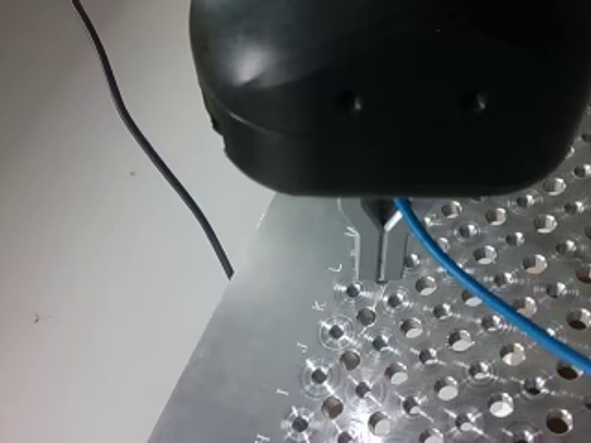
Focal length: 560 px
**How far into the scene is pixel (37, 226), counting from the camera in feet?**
5ft

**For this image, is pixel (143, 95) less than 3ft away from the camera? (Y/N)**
N

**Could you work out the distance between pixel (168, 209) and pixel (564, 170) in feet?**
4ft

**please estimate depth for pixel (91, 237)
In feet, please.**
4ft

